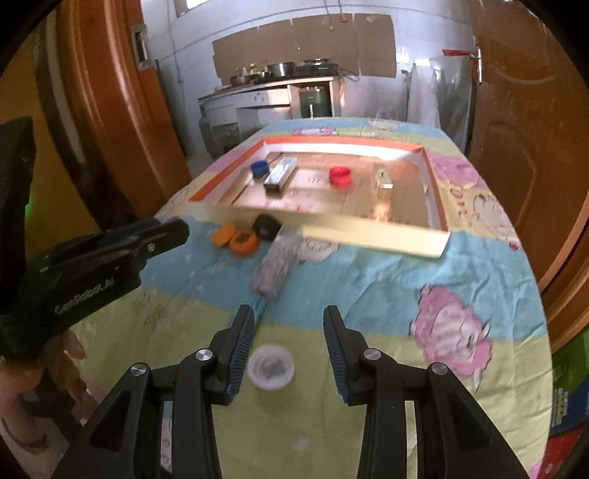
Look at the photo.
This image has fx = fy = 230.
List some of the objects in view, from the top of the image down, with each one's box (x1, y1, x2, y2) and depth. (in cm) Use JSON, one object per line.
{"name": "black gas stove", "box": [293, 60, 339, 78], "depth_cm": 120.9}
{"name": "metal cooking pot", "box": [267, 62, 295, 79], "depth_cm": 136.7}
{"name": "metal cooking pot", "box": [253, 70, 271, 84], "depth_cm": 137.7}
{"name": "metal cooking pot", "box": [230, 74, 256, 87], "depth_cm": 148.3}
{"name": "silver rectangular box", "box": [263, 156, 297, 191], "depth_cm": 30.0}
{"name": "blue bottle cap", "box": [250, 160, 269, 178], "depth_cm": 32.8}
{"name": "red bottle cap", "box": [329, 167, 352, 186], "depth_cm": 28.2}
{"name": "orange bottle cap", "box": [211, 223, 236, 248], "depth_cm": 24.1}
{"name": "orange bottle cap", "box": [229, 230, 259, 258], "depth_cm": 22.6}
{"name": "white round cap", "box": [247, 344, 294, 391], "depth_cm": 14.5}

